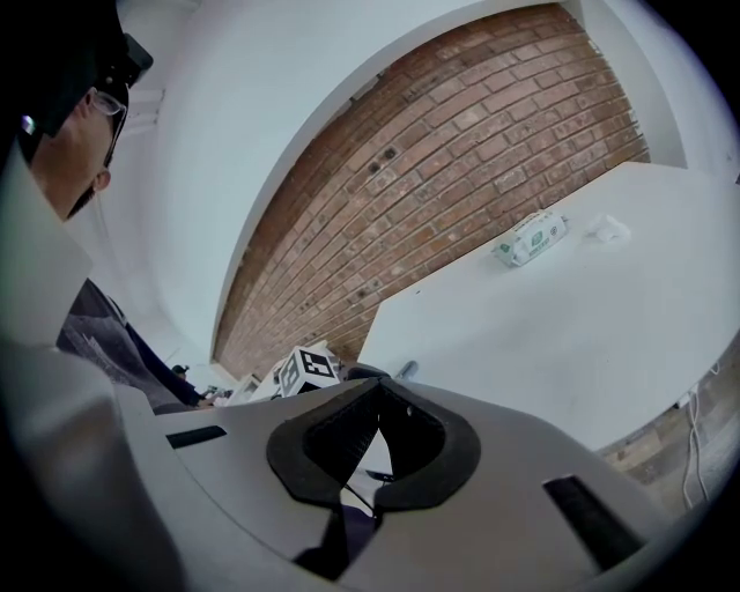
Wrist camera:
Query: What's the camera depth reading for pixel [449, 207]? Use inches. Reply in plain English.
Result: Roughly 20.7 in.
Query: How far is pixel [377, 236] from where the picture was taken? Use inches. Reply in plain English.
Result: 25.4 in from the camera.
Query: From where the camera sits, does pixel [275, 241] lie nearer than pixel [229, 371]?
Result: Yep
Query: What distance separates pixel [526, 243] from the camera? Use inches. Reply in plain English.
Result: Looks like 12.1 in.
Query: Depth estimate for pixel [365, 293], please. Use inches. Reply in plain English.
Result: Close to 31.4 in.
Query: Can you estimate how far pixel [365, 293] is from pixel [401, 150]? Use inches. Reply in plain English.
Result: Roughly 22.7 in in a straight line.
Query: What's the depth of pixel [401, 150] in this frame? Use inches. Reply in plain English.
Result: Pixel [401, 150] sits about 18.4 in away.
